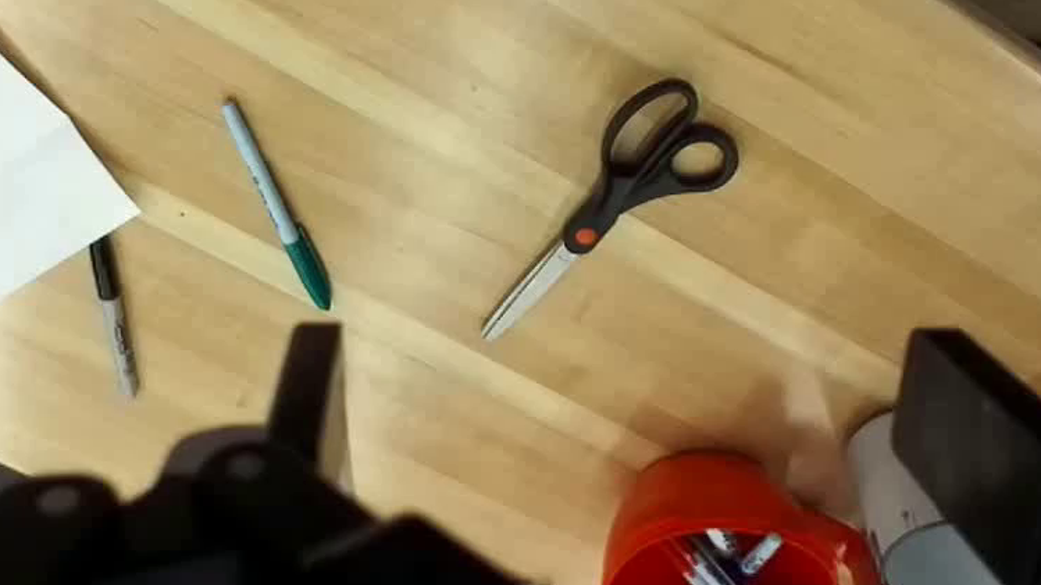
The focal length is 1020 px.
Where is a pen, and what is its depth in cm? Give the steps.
Pixel: (291, 234)
Edges: (226, 101), (328, 306)
Apparent size = √((328 - 226)² + (306 - 101)²) = 229 px
Real size ≈ 13.5 cm
Distance from the camera = focal length · real size / apparent size = 1020 · 13.5 / 229 = 60.1 cm
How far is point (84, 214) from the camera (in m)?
0.59
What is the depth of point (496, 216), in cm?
57.0
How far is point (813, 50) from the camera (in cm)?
50.0
